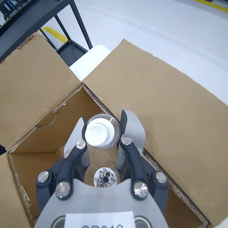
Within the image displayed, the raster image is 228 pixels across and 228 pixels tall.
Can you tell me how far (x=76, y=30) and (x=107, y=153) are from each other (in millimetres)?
1767

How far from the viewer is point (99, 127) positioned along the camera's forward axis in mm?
91

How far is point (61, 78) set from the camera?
0.656 feet

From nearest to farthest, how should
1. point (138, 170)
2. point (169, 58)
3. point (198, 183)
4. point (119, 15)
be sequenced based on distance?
point (138, 170) → point (198, 183) → point (169, 58) → point (119, 15)

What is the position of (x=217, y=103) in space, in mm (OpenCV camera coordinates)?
(144, -14, 147)

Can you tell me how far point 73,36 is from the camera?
1.34 metres

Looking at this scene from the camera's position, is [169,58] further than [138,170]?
Yes

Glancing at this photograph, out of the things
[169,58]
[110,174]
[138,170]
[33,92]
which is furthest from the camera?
[169,58]

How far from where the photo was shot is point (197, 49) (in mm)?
1040

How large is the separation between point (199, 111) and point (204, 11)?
6.338 ft

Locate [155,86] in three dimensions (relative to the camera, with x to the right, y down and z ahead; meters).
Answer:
(0.066, -0.045, 0.174)

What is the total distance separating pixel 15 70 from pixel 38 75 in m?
0.04

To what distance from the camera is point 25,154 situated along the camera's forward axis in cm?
23.6

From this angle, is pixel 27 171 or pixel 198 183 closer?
pixel 198 183

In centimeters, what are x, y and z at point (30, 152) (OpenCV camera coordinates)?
(-21.5, 10.1, 25.1)

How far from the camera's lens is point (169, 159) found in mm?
147

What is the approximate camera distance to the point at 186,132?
0.15 m

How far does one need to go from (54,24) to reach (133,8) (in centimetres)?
117.2

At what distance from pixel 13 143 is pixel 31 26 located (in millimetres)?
469

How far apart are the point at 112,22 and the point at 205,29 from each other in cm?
110.5

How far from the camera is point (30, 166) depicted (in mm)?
226

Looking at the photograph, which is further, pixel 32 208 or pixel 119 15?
pixel 119 15

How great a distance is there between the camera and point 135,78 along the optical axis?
0.19 m
